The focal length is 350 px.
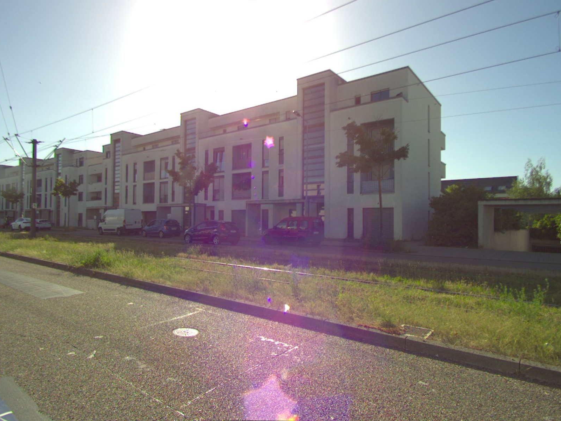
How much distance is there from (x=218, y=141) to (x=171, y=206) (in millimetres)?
7936

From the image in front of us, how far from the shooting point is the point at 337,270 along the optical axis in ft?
34.3

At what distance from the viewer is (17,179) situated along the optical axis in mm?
67357

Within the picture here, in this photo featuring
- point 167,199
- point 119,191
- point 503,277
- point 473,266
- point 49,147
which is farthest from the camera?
point 119,191

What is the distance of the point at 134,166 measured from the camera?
44460 millimetres

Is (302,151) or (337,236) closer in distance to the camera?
(337,236)

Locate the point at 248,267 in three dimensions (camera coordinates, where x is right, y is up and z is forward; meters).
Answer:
(-1.01, -1.74, 10.91)

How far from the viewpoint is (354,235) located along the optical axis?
87.3 ft

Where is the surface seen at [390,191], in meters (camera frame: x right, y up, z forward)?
(7.71, 1.31, 25.36)

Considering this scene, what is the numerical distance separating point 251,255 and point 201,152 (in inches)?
963

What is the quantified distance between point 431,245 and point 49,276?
19.7m

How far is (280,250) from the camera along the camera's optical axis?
1771 centimetres

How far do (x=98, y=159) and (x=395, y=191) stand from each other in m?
50.3

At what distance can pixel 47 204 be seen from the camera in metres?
59.2

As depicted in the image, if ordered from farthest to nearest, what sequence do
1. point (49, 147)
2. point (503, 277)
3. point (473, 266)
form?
1. point (49, 147)
2. point (473, 266)
3. point (503, 277)

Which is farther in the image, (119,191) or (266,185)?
(119,191)

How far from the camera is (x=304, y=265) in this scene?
1152cm

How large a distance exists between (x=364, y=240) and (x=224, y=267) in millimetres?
13854

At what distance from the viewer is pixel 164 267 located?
964cm

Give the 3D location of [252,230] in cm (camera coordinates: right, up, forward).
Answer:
(-232, -160, 2910)

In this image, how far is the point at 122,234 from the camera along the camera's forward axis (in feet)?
105

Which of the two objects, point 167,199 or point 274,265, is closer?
point 274,265

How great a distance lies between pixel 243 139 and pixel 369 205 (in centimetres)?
1384
